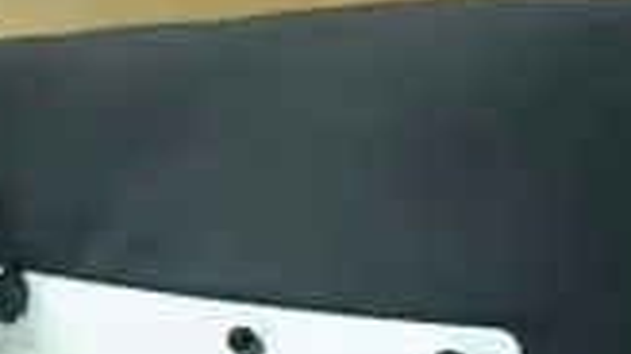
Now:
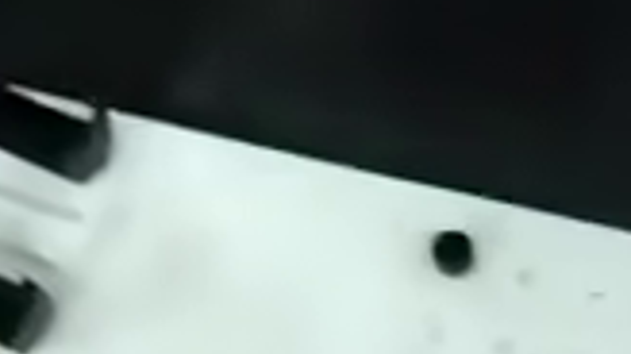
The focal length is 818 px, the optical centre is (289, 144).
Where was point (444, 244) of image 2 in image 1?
[235, 337]
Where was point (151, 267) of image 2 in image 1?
out of view
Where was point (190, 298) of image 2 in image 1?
out of view
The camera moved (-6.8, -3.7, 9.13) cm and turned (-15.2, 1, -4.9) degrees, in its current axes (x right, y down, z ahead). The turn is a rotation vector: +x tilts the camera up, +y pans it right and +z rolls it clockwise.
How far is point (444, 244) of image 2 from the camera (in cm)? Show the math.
Same point in image 1: (235, 337)
Lens distortion: small
Without the rotation = (235, 337) rotated by (15.2, -1, 4.9) degrees = (215, 111)
Parallax in x = 215 - 444 = -229 px
Pixels from centre = 215 - 289 = -74 px
Depth = (focal length × move right - pixels from centre × move ahead) / parallax = (818 × (-6.8) - (-74) × 9.13) / (-229) = (-5562.4 - (-675.62)) / (-229) = -4886.78 / (-229) = 21.3 cm
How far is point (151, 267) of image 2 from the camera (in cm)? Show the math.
Same point in image 1: out of view, so can't triangulate
Depth by eye ≈ 24.8 cm
